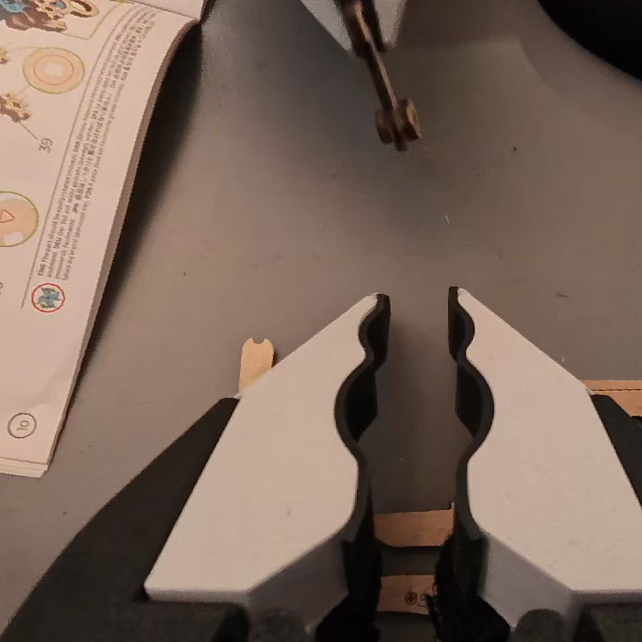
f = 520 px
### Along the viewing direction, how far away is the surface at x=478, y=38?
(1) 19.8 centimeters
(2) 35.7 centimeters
(1) 19.8 centimeters

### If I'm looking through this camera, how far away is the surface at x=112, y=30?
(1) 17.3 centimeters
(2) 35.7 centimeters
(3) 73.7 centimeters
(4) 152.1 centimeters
(1) 17.3 centimeters

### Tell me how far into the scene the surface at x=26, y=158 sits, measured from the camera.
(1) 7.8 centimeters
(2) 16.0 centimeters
(2) 16.0 centimeters

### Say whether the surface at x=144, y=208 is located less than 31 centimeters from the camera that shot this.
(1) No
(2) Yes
(2) Yes

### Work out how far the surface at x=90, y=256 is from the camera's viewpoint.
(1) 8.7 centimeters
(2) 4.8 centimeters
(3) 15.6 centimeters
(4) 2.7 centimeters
(3) 15.6 centimeters

